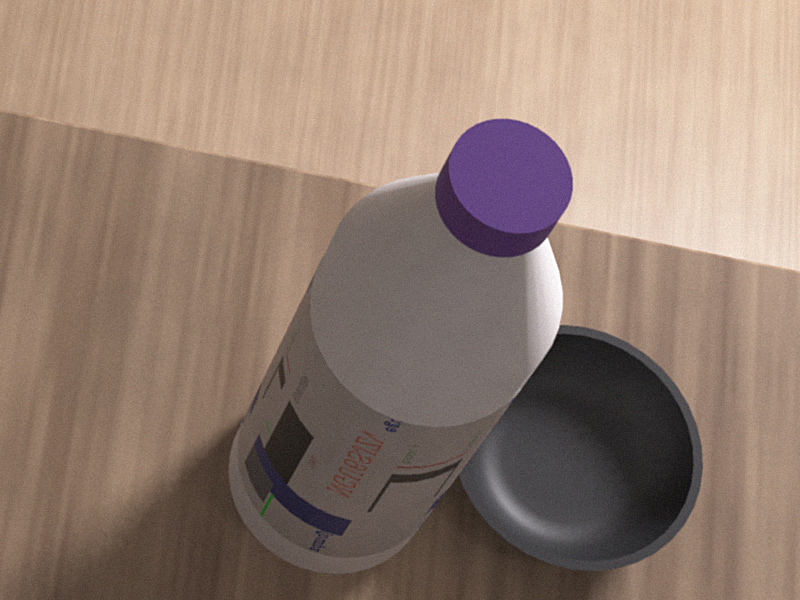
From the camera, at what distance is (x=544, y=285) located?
1.981 ft

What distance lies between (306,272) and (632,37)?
1.03 metres

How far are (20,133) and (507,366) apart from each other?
225 mm

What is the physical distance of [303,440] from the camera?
0.66 metres

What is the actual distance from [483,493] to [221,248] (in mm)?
113

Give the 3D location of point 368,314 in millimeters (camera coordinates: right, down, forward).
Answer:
(-8, 4, 603)

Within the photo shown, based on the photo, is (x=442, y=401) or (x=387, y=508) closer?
(x=442, y=401)

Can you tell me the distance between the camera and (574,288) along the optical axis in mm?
791

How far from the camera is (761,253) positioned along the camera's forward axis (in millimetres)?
1713

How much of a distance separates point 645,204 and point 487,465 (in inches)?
38.30

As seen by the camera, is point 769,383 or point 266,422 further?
point 769,383

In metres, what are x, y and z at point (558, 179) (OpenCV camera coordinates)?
(0.037, -0.028, 0.572)

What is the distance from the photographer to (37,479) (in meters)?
0.72

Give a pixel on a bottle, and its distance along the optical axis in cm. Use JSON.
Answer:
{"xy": [404, 351], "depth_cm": 60.2}

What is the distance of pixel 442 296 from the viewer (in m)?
0.59

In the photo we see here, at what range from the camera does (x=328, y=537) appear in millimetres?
704

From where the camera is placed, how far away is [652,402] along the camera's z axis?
768 millimetres
